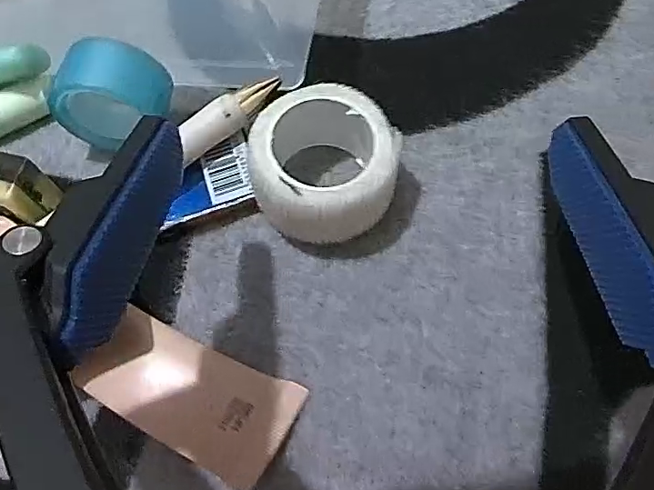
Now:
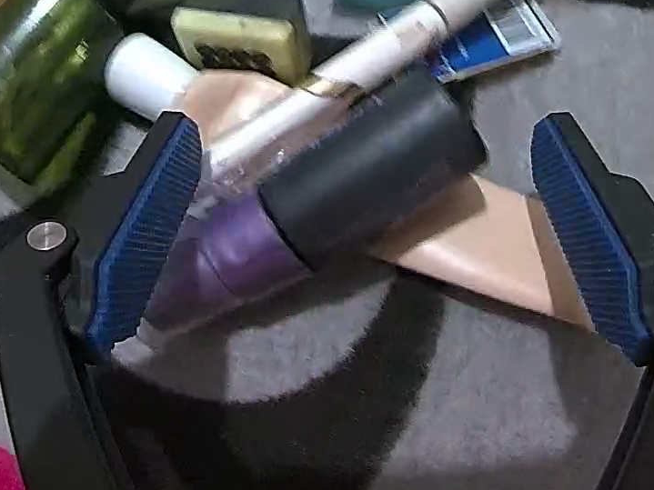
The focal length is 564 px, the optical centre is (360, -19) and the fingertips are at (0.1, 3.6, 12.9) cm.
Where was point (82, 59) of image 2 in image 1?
out of view
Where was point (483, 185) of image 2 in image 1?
[160, 333]
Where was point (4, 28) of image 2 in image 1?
out of view
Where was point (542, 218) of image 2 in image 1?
[210, 369]
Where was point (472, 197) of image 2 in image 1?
[145, 346]
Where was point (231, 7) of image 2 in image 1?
out of view
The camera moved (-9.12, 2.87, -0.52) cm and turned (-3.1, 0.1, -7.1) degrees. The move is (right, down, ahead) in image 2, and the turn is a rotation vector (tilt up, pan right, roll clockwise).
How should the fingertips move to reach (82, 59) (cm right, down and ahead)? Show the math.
Same point in image 1: out of view, so can't triangulate
Depth ≈ 13.8 cm
Right of the camera ≈ -7.5 cm
Down from the camera ≈ 2.1 cm
Offset = (right, down, depth) − fingertips = (-7.5, 2.1, 13.8) − (0.1, 3.6, 12.9) = (-7.6, -1.5, 0.9) cm
Would the fingertips close on that exact spot? no
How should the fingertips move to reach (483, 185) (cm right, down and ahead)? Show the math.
Same point in image 1: (160, 333)
Lens distortion: too large to triangulate
Depth ≈ 12.6 cm
Right of the camera ≈ 2.9 cm
Down from the camera ≈ 4.9 cm
Offset = (right, down, depth) − fingertips = (2.9, 4.9, 12.6) − (0.1, 3.6, 12.9) = (2.8, 1.3, -0.3) cm
Would the fingertips close on that exact spot? maybe
